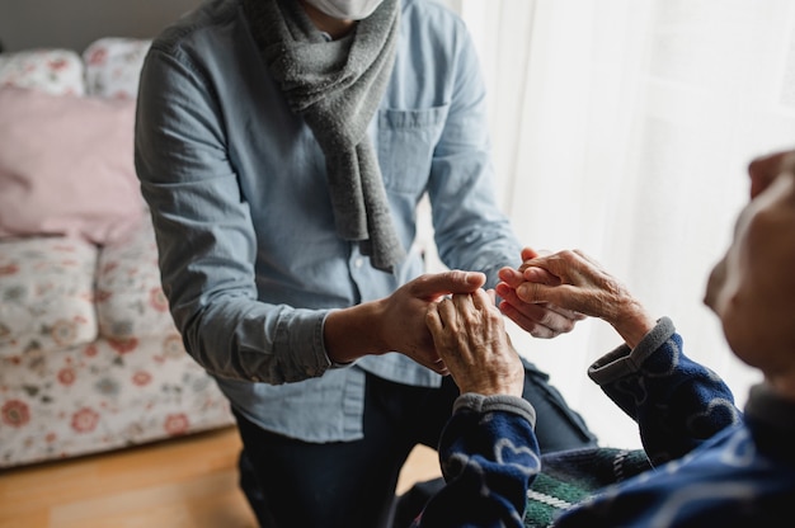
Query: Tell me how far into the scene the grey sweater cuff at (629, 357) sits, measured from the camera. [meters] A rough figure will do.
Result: Somewhere near 1.13 m.
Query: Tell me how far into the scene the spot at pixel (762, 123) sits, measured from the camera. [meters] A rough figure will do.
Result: Somewhere near 1.35 m.
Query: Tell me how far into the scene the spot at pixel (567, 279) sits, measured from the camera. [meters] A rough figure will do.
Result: Somewhere near 1.22 m.
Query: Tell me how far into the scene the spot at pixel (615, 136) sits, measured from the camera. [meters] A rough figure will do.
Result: Somewhere near 1.62 m.
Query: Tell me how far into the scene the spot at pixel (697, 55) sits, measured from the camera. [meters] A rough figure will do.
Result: Somewhere near 1.44 m.
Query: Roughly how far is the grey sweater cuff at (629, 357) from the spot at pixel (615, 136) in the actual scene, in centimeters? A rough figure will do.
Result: About 57 cm, straight-line.
